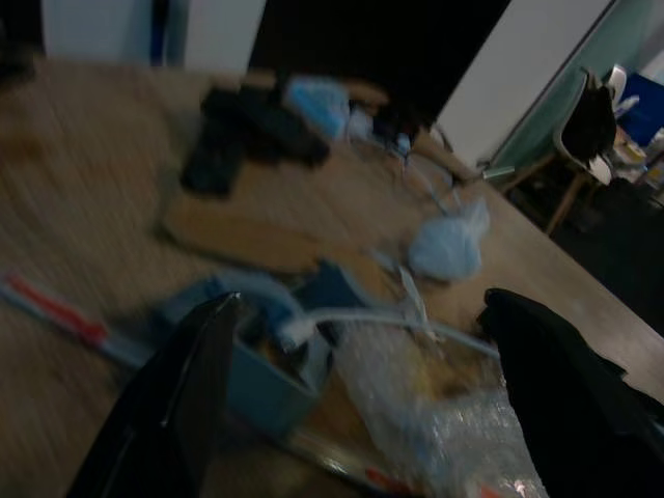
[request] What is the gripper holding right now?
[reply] nothing that can be seen
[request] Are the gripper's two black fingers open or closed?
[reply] open
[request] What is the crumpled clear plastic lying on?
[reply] a wooden table
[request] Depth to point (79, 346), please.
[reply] 18 cm
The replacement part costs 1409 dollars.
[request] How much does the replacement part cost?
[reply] 1409 dollars
